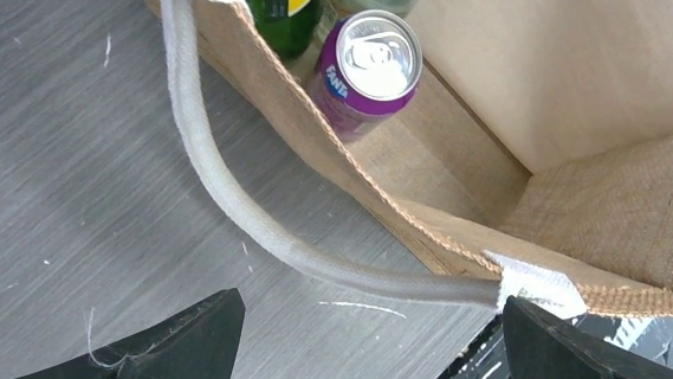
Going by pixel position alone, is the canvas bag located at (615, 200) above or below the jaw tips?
above
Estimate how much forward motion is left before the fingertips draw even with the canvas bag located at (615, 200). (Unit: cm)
10.7cm
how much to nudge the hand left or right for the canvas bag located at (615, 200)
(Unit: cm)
13.7cm to the right
